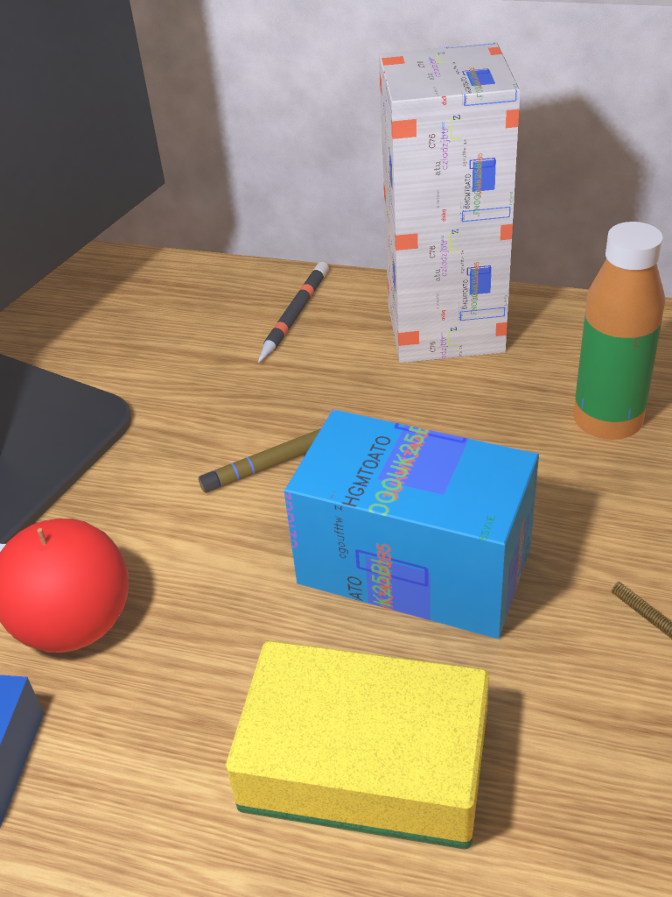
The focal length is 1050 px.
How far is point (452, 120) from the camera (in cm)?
62.3
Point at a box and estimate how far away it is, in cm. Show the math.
Location: (448, 197)
Opposite edges: (448, 47), (459, 356)
Size in the image = sqrt((459 - 448)**2 + (356 - 47)**2) = 309 px
Physical size ~ 20.4 cm
Distance = focal length * physical size / size in the image = 1050 * 20.4 / 309 = 69.3 cm
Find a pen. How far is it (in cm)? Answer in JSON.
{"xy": [294, 309], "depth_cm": 78.4}
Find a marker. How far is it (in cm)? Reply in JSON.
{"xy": [256, 462], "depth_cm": 66.5}
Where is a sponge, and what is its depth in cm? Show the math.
Location: (362, 743)
Opposite edges: (237, 727), (481, 760)
Size in the image = sqrt((481 - 237)**2 + (760 - 727)**2) = 246 px
Physical size ~ 11.3 cm
Distance = focal length * physical size / size in the image = 1050 * 11.3 / 246 = 48.2 cm
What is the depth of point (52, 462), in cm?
67.8
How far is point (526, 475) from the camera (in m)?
0.547
